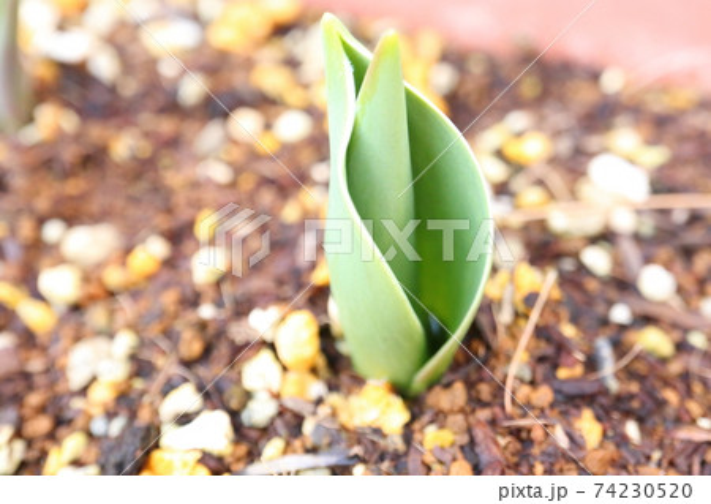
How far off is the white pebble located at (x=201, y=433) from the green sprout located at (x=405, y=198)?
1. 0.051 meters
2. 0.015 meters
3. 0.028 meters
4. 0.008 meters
1.
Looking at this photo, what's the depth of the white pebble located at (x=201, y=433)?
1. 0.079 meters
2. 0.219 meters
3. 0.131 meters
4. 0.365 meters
2.
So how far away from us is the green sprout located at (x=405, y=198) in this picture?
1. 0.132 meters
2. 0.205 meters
2.
